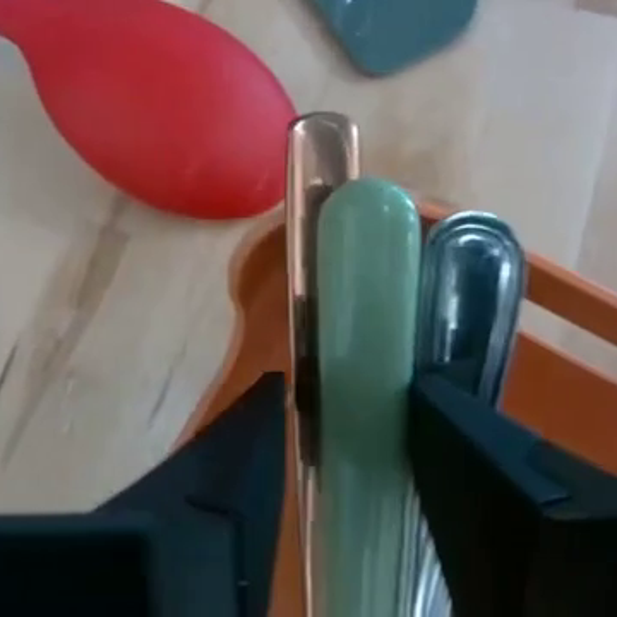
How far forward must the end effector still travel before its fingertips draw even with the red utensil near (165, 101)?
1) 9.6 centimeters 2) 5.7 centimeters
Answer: 1)
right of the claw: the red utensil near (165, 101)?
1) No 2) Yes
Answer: 1)
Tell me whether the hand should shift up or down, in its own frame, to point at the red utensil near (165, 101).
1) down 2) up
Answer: 2)
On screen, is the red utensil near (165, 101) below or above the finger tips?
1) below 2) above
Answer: 2)
